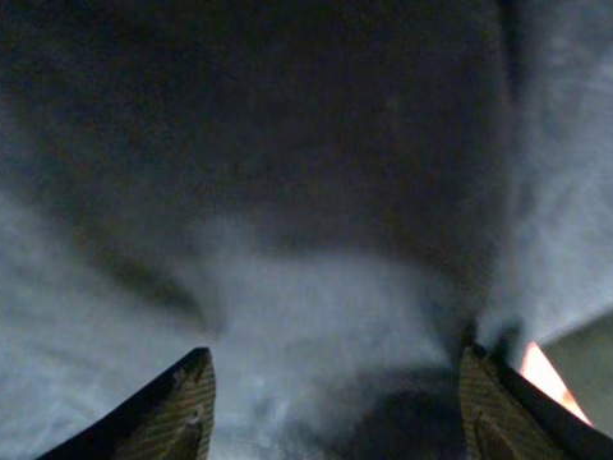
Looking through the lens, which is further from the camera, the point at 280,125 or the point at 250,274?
the point at 250,274

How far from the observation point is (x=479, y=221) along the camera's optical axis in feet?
0.315

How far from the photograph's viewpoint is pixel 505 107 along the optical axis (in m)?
0.080

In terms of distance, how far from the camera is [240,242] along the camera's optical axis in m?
0.109

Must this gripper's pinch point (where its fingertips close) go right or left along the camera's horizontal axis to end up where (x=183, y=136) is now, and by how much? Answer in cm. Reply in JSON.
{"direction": "left", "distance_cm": 3.4}

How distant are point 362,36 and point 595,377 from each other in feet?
0.487

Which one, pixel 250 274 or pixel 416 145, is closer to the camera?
pixel 416 145

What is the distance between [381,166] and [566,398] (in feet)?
0.418

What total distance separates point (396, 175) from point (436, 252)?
0.079 feet

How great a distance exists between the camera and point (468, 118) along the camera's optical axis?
8.2cm

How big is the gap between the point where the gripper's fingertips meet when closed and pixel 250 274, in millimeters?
36

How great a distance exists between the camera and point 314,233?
0.340 feet

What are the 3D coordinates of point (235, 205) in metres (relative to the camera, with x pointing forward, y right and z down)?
(0.103, -0.017, -0.006)

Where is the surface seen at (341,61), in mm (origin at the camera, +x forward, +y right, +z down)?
(78, 7, -32)

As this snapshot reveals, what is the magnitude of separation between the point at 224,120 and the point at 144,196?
3.1cm

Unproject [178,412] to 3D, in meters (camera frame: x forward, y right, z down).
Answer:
(0.075, -0.023, 0.032)

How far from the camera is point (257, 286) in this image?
0.116 meters

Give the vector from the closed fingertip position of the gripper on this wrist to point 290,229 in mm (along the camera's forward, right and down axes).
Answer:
(9, -10, -35)

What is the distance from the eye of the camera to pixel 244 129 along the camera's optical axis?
9.1 centimetres

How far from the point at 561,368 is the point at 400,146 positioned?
115 millimetres

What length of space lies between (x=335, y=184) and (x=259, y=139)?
0.77 inches

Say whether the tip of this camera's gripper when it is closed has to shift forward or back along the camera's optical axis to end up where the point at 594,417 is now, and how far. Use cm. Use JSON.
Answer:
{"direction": "forward", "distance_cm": 5.7}

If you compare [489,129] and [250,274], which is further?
[250,274]

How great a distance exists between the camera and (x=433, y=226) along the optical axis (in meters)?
0.098

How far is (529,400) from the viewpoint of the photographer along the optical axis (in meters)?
0.065
